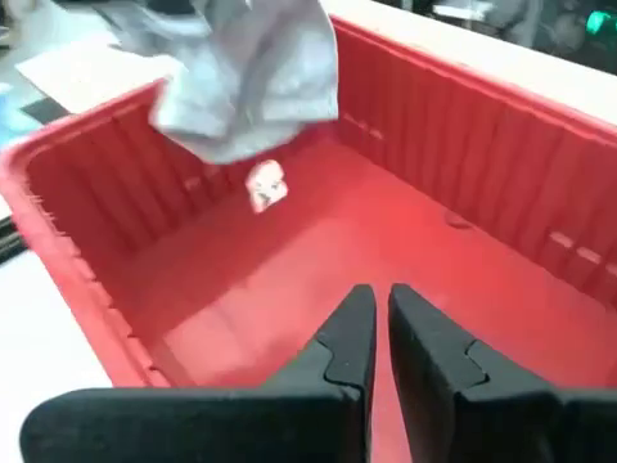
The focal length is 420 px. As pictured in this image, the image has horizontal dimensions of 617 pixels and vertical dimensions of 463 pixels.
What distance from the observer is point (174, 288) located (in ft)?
1.754

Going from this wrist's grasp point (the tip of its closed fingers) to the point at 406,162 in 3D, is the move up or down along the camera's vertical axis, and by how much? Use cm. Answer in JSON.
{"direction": "up", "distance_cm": 11.6}

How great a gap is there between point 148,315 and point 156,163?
0.186 meters

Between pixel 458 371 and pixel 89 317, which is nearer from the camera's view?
pixel 458 371

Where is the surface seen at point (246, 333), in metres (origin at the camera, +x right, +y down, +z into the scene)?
(-0.071, 0.118, 0.484)

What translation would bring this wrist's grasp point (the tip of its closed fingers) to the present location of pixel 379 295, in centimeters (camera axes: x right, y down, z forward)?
(6.9, 5.8, 38.9)

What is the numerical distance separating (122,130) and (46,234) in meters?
0.175

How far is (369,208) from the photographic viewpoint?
59.1cm

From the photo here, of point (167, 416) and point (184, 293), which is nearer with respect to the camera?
point (167, 416)

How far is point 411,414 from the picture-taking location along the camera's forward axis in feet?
0.262

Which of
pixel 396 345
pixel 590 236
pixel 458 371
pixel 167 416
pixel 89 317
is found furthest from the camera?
pixel 590 236

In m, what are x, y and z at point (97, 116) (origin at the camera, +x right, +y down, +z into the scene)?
(-0.226, -0.124, 0.460)

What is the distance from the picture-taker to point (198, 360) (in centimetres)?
46.8

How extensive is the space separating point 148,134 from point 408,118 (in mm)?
320

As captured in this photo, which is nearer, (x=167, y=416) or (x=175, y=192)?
(x=167, y=416)

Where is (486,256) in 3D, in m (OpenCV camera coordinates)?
(0.226, 0.032, 0.509)

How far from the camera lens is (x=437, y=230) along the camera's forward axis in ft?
1.795

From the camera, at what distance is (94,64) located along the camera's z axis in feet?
3.064

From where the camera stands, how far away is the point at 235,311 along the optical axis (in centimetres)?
50.3

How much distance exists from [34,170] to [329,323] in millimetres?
465

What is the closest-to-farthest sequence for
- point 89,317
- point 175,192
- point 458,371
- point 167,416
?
point 167,416
point 458,371
point 89,317
point 175,192

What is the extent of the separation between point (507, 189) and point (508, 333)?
0.163m

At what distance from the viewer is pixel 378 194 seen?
608 mm

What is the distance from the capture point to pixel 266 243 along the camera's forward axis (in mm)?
570

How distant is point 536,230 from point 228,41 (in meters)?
0.382

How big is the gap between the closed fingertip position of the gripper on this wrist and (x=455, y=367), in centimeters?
4.6

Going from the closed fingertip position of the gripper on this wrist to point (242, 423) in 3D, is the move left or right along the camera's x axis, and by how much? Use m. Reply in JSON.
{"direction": "left", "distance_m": 0.024}
